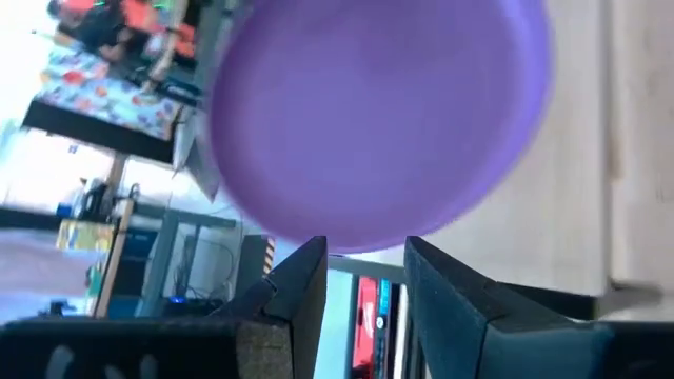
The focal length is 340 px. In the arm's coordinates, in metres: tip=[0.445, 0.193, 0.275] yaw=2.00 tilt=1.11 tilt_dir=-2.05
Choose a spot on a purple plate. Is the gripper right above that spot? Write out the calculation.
Purple plate: pixel (377, 101)
Where the gripper would land: (547, 292)
Gap right in the picture ≈ -0.032 m
Gap up in the picture ≈ 0.105 m
Picture right, in the arm's axes = (cos(yaw), sin(yaw)) = (cos(2.00), sin(2.00)) = (-0.416, 0.909)
Picture up, in the arm's axes = (-sin(yaw), cos(yaw)) = (-0.909, -0.416)
Move = gap right × picture right + gap up × picture up = -0.032 × (-0.416, 0.909) + 0.105 × (-0.909, -0.416) = (-0.082, -0.073) m
Goal = tip + move = (0.445, 0.193) + (-0.082, -0.073) = (0.363, 0.120) m
Distance to move = √((-0.082)² + (-0.073)²) = 0.110 m
Lined up (within 0.02 m)? 0.110 ≥ 0.02, so no
